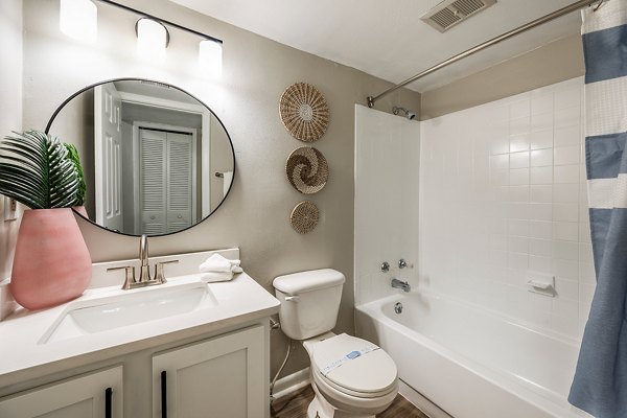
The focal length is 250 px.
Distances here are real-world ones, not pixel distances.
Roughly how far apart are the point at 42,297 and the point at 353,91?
1.98m

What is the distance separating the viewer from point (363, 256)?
1.95 metres

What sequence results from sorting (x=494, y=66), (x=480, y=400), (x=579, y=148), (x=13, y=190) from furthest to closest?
(x=494, y=66)
(x=579, y=148)
(x=480, y=400)
(x=13, y=190)

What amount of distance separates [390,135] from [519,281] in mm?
1387

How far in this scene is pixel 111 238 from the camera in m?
1.14

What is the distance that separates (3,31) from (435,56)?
216cm

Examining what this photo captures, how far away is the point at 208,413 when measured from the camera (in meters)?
0.86

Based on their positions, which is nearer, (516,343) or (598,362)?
(598,362)

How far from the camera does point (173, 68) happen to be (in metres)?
1.26

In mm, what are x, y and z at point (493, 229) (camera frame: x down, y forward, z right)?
(148, 1840, 1313)

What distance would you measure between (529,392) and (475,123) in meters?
1.70

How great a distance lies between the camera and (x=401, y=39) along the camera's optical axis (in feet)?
5.07

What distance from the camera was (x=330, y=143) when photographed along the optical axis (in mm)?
1779

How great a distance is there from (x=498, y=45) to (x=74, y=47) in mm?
2300

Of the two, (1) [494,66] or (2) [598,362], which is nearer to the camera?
(2) [598,362]

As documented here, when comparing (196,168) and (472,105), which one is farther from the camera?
(472,105)

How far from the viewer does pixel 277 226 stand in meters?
1.58

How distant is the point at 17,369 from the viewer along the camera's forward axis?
596mm

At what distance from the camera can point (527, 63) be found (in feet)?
5.47

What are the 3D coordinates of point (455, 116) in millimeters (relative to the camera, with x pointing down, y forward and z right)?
(-753, 2057, 1153)

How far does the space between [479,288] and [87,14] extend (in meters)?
2.75

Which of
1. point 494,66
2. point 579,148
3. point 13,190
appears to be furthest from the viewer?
point 494,66

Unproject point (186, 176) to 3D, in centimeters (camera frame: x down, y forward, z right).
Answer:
(-17, 129, -65)
